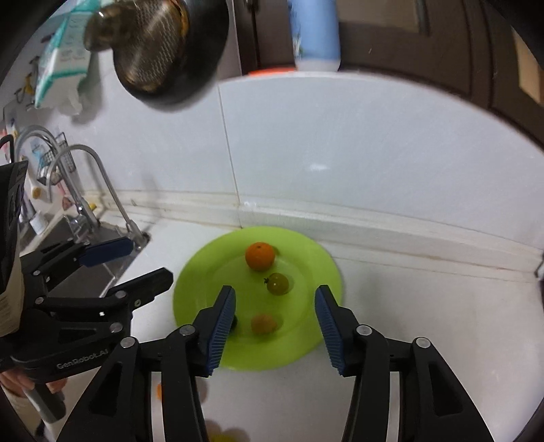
In the real world, how wide is the blurred orange-red fruit?
(1) 1.8 inches
(2) 1.2 inches
Answer: (2) 1.2 inches
